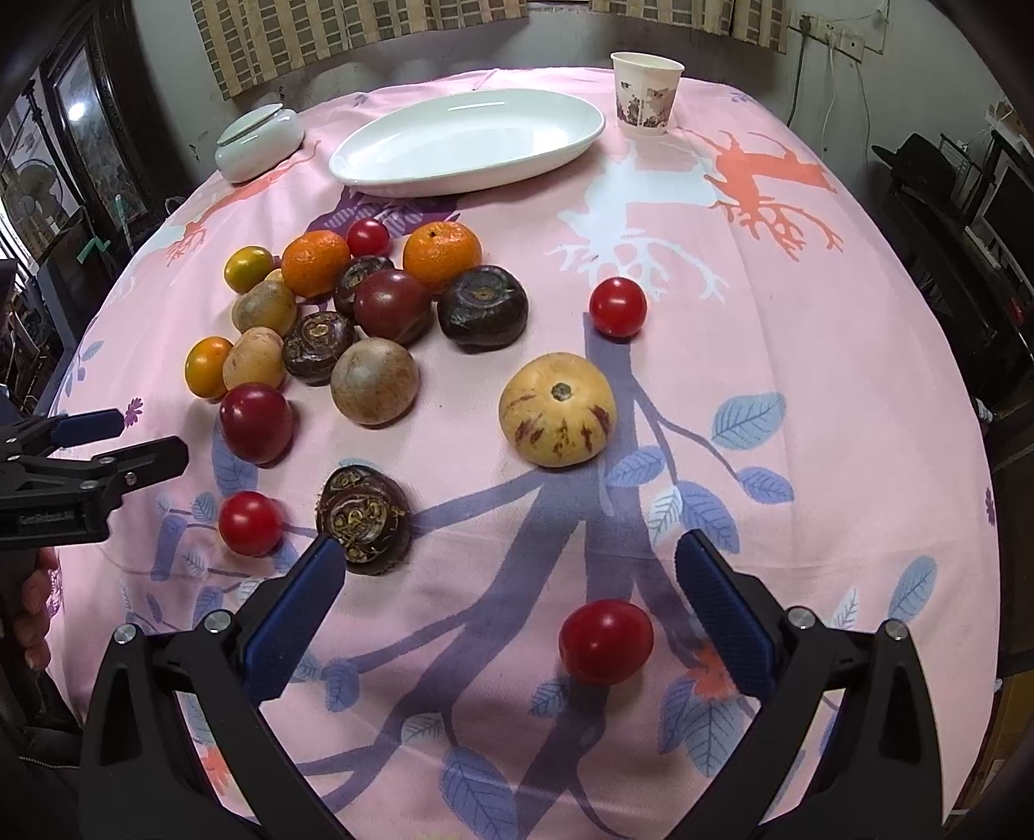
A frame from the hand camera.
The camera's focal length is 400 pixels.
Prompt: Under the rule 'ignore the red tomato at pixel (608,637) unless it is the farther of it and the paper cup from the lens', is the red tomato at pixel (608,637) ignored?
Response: yes

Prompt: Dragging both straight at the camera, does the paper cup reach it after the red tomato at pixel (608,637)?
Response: yes

